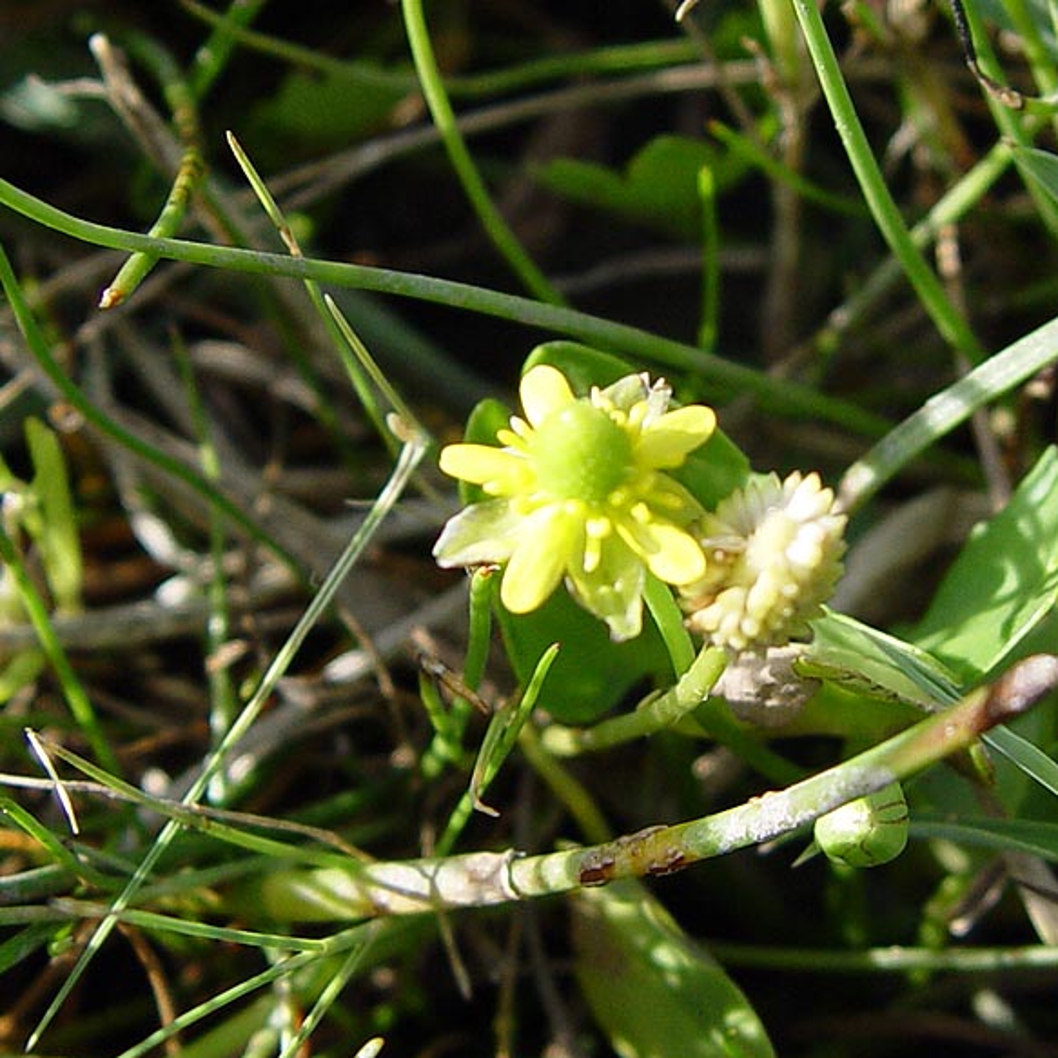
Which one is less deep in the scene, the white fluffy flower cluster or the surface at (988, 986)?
white fluffy flower cluster

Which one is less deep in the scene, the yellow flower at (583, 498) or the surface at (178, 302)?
yellow flower at (583, 498)

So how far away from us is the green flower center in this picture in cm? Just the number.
6.9

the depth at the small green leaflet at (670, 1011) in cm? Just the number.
8.4

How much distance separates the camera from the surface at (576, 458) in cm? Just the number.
6.9

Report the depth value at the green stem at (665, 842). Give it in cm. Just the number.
7.2

